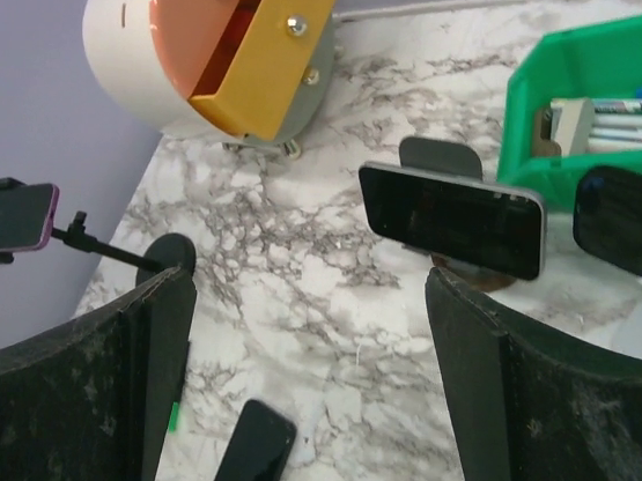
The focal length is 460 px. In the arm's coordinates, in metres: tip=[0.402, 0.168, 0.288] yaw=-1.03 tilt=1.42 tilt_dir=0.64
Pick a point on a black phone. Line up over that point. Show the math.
Black phone: at (631, 216)
Going straight down, the gripper lands at: (512, 390)
Gap right in the image ≈ 0.106 m
Gap up in the image ≈ 0.072 m
Image right, in the arm's axes = (cos(yaw), sin(yaw)) = (cos(-1.03), sin(-1.03)) = (0.515, -0.857)
Image up, in the arm's axes = (-sin(yaw), cos(yaw)) = (0.857, 0.515)
Move = gap right × image right + gap up × image up = 0.106 × (0.515, -0.857) + 0.072 × (0.857, 0.515) = (0.116, -0.054) m
New position = tip + move = (0.402, 0.168) + (0.116, -0.054) = (0.518, 0.114) m
Distance to move = √(0.116² + (-0.054)²) = 0.128 m
Lined up to begin with (within 0.02 m)? 0.128 ≥ 0.02, so no
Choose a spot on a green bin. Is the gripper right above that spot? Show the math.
Green bin: at (611, 59)
Going straight down, the gripper lands at: (512, 390)
Gap right in the image ≈ 0.138 m
Gap up in the image ≈ 0.225 m
Image right, in the arm's axes = (cos(yaw), sin(yaw)) = (cos(-1.03), sin(-1.03)) = (0.515, -0.857)
Image up, in the arm's axes = (-sin(yaw), cos(yaw)) = (0.857, 0.515)
Move = gap right × image right + gap up × image up = 0.138 × (0.515, -0.857) + 0.225 × (0.857, 0.515) = (0.264, -0.002) m
New position = tip + move = (0.402, 0.168) + (0.264, -0.002) = (0.666, 0.166) m
Distance to move = √(0.264² + (-0.002)²) = 0.264 m
Lined up (within 0.02 m)? 0.264 ≥ 0.02, so no
